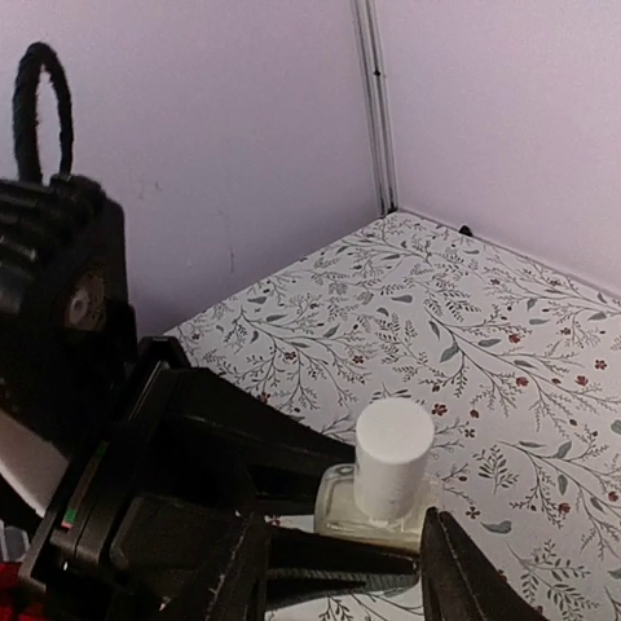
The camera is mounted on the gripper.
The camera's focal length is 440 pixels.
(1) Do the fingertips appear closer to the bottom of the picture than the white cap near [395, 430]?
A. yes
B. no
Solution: A
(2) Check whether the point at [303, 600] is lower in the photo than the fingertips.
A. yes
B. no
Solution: A
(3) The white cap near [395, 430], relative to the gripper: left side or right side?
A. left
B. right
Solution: B
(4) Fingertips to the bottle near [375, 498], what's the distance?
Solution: 0.5 in
